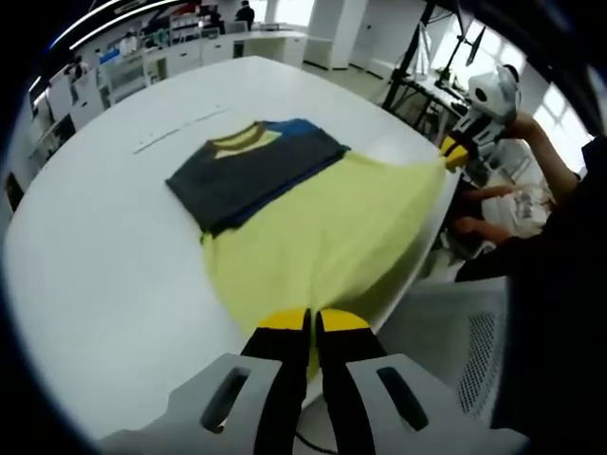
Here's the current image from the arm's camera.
the shirt at [313, 237]–the surface at [144, 156] distance: 409 mm.
d(the surface at [462, 136], the surface at [375, 80]): 4466 mm.
true distance the surface at [189, 254] to the surface at [290, 223]: 148 mm.
line length the surface at [329, 79] to the surface at [321, 114]: 3137 mm.
the shirt at [313, 237] distance from lens: 260 mm.
depth reading for the surface at [375, 80]: 3384 mm.
